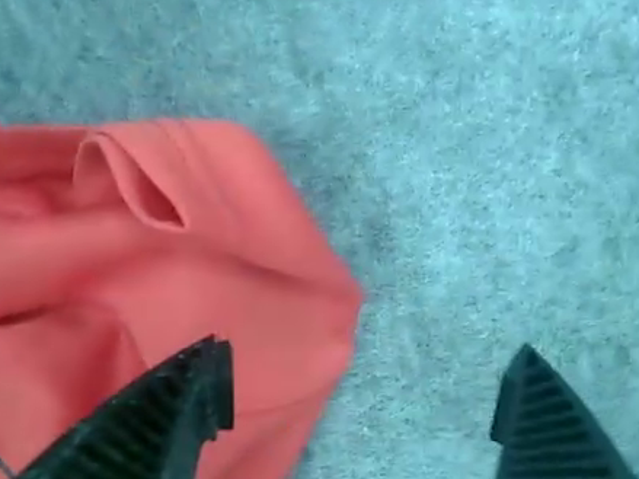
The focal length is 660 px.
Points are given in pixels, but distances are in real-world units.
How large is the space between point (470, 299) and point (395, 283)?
23 mm

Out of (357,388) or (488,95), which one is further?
(357,388)

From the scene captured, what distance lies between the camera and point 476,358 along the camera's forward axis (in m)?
0.204

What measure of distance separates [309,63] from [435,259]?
2.58 inches

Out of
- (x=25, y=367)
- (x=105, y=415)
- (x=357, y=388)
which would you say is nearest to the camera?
(x=105, y=415)

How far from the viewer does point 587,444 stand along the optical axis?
0.100 meters

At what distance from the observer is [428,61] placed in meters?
0.170

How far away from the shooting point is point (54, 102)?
16.6 cm

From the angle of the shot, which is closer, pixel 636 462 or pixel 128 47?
pixel 128 47

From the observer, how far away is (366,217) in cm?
18.4

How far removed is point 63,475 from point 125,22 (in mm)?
112

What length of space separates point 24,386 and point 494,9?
0.147 metres

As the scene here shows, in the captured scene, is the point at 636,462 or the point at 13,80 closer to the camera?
the point at 13,80

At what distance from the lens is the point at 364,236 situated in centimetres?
18.6

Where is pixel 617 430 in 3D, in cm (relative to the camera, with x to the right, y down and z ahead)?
(9.6, 6.2, 21.9)

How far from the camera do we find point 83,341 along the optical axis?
0.164m

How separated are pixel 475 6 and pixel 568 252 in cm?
7.4

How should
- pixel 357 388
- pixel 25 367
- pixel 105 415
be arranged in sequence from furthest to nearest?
pixel 357 388
pixel 25 367
pixel 105 415

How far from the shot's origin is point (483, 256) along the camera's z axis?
7.54 inches

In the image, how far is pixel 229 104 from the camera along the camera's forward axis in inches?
6.67

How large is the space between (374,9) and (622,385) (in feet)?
0.453

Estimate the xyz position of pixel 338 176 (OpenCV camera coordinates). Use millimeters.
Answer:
(5, -17, 179)

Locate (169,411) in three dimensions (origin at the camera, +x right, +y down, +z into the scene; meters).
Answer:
(-0.025, 0.029, 0.107)
